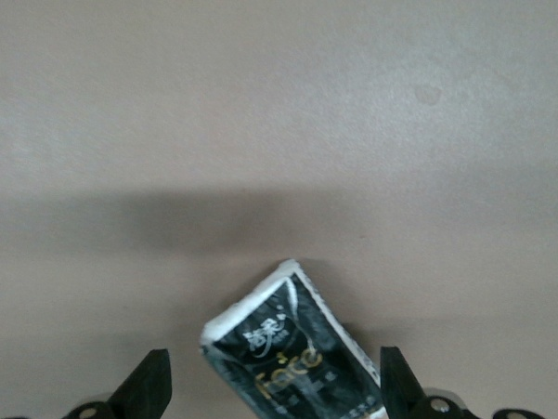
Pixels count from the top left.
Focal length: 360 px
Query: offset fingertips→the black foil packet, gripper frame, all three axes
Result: 0.002 m right, 0.005 m up, 0.003 m back
